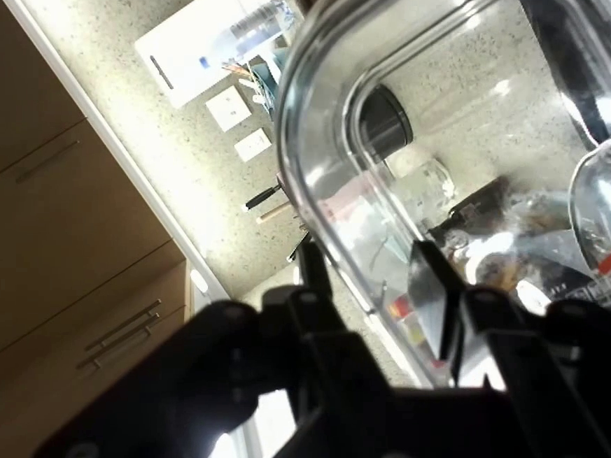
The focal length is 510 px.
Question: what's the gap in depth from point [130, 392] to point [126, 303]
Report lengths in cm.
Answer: around 136 centimetres

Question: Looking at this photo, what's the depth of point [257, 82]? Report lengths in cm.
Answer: around 166 centimetres

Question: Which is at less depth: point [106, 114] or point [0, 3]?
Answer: point [0, 3]

